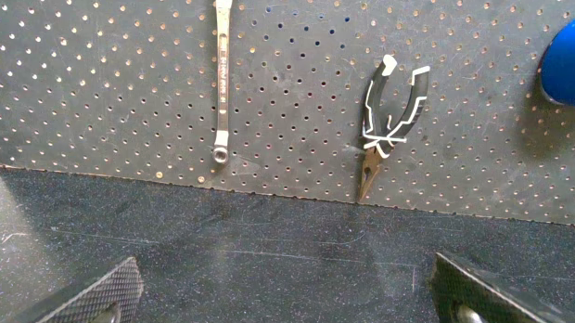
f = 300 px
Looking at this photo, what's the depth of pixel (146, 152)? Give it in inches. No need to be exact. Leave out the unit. 14
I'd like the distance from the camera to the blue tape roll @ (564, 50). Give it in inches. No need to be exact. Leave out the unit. 12
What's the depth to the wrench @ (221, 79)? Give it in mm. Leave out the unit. 310
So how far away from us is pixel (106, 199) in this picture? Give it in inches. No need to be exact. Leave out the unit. 13
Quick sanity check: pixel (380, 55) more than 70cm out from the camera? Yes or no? no
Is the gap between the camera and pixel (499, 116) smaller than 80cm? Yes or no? yes
